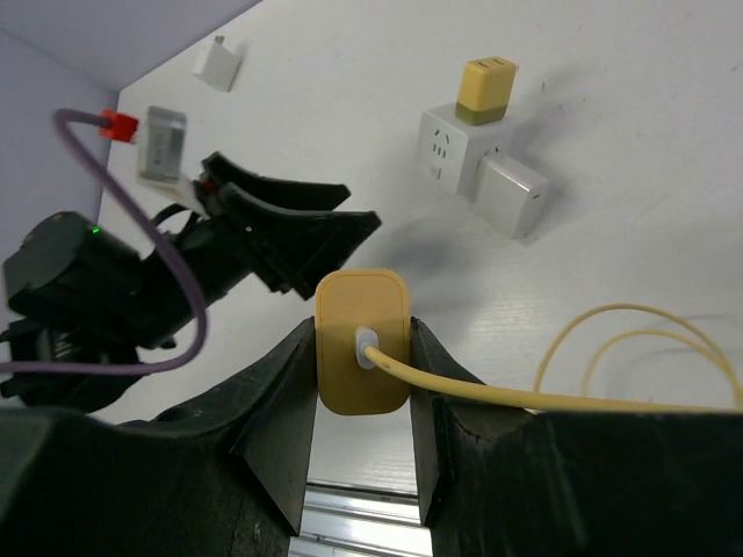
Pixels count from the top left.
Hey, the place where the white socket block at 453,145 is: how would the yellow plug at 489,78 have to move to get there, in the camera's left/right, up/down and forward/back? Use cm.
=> left 2.3, down 4.4 and forward 3.1
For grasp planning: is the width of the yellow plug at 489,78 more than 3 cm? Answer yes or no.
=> Yes
